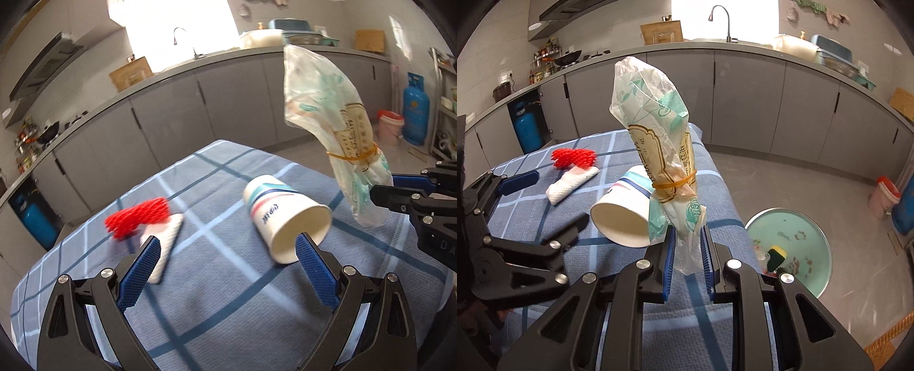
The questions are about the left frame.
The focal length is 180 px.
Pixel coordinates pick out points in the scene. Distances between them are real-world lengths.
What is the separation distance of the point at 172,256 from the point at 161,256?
0.015 m

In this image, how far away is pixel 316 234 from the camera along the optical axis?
155mm

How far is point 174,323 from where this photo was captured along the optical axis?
131 mm

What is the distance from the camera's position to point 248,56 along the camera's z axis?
33.27 inches

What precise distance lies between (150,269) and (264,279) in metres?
0.109

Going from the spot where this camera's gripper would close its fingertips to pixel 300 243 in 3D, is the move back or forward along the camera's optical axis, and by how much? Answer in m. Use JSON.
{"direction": "back", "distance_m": 0.027}

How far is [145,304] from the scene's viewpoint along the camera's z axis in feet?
0.496

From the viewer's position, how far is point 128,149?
40.53 inches

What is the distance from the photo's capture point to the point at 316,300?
0.387 ft

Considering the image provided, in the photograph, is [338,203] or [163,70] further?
[163,70]

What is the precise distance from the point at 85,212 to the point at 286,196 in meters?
1.719

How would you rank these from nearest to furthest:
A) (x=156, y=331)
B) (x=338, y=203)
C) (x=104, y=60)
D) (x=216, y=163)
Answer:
1. (x=156, y=331)
2. (x=338, y=203)
3. (x=216, y=163)
4. (x=104, y=60)

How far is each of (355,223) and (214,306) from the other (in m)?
0.176

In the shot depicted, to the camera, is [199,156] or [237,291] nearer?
[237,291]

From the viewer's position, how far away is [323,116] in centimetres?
9.9

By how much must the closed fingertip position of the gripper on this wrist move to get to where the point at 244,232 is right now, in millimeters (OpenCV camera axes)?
(22, 18, 75)

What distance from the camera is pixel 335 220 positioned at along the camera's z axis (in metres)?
0.175

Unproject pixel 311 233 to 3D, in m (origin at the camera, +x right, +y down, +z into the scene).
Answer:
(0.081, 0.044, 0.150)

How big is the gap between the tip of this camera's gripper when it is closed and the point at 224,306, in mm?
78

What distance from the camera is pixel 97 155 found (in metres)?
0.991

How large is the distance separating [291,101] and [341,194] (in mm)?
161

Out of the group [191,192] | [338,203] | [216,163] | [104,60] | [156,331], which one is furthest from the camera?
[104,60]

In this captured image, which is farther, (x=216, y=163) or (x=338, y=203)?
(x=216, y=163)

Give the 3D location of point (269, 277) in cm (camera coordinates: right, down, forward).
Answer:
(4.1, 8.8, 15.2)

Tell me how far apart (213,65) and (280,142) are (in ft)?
2.348

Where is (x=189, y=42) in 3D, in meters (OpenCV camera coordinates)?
(-0.303, -1.190, 1.065)

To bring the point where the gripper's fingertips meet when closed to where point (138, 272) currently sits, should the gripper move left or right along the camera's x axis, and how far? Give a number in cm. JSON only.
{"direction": "left", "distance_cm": 4.6}
